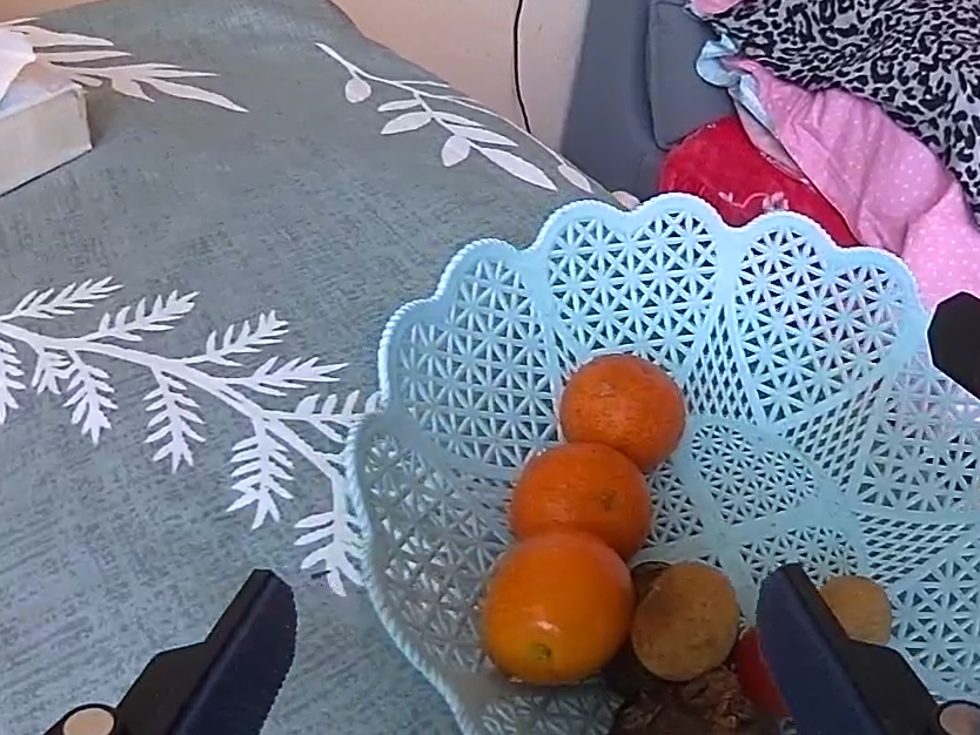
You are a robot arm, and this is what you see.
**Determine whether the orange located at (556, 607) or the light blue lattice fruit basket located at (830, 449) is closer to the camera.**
the orange

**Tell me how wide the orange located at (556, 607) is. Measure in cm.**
about 3.4 cm

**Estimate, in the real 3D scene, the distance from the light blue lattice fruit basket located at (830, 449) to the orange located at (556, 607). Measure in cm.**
about 14.2 cm

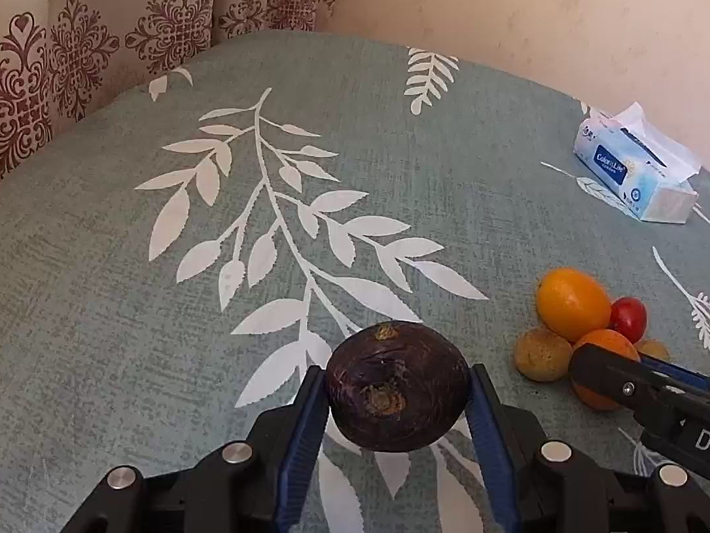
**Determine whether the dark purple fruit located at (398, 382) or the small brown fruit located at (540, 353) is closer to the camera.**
the dark purple fruit

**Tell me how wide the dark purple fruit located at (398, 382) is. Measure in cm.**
about 4.1 cm

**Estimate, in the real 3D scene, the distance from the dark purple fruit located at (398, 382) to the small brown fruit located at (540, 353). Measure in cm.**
about 9.3 cm

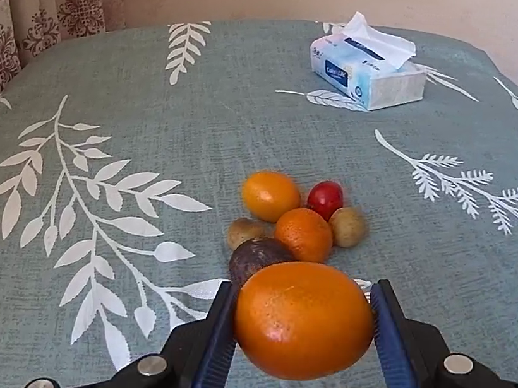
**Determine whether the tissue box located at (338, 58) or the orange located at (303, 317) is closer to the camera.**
the orange

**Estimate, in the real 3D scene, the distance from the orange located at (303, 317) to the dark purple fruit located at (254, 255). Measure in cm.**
about 14.2 cm

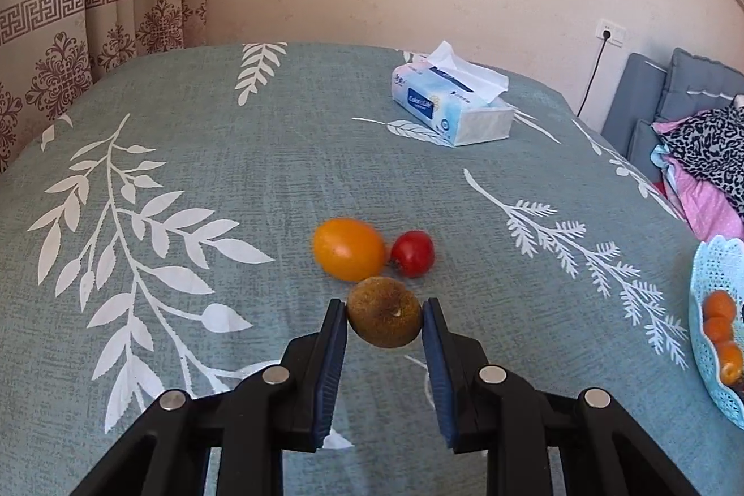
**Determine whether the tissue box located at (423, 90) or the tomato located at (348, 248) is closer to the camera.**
the tomato

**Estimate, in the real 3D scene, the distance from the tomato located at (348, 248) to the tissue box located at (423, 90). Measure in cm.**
about 23.9 cm

